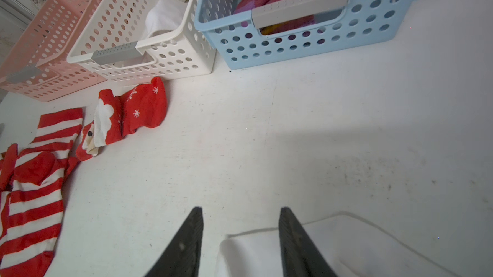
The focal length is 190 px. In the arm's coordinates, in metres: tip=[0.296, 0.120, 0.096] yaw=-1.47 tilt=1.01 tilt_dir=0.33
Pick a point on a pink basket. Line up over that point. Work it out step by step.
Pink basket: at (35, 72)
Where the gripper would land: (272, 219)
Offset right in the image ≈ -0.373 m
Offset up in the image ≈ 0.203 m
Image right, in the arm's axes = (cos(yaw), sin(yaw)) = (cos(-1.47), sin(-1.47)) = (0.101, -0.995)
Image up, in the arm's axes = (-sin(yaw), cos(yaw)) = (0.995, 0.101)
Move = offset right × image right + offset up × image up = -0.373 × (0.101, -0.995) + 0.203 × (0.995, 0.101) = (0.164, 0.392) m
Goal = tip + move = (0.296, 0.120) + (0.164, 0.392) = (0.460, 0.512) m
Length of the move = √(0.164² + 0.392²) = 0.425 m
Lined up before moving (within 0.02 m)? 0.425 ≥ 0.02, so no
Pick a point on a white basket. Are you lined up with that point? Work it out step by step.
White basket: at (181, 54)
Where the gripper would land: (272, 219)
Offset right in the image ≈ -0.090 m
Offset up in the image ≈ 0.170 m
Image right, in the arm's axes = (cos(yaw), sin(yaw)) = (cos(-1.47), sin(-1.47)) = (0.101, -0.995)
Image up, in the arm's axes = (-sin(yaw), cos(yaw)) = (0.995, 0.101)
Move = offset right × image right + offset up × image up = -0.090 × (0.101, -0.995) + 0.170 × (0.995, 0.101) = (0.160, 0.107) m
Goal = tip + move = (0.296, 0.120) + (0.160, 0.107) = (0.456, 0.227) m
Length of the move = √(0.160² + 0.107²) = 0.192 m
Lined up (within 0.02 m)? 0.192 ≥ 0.02, so no
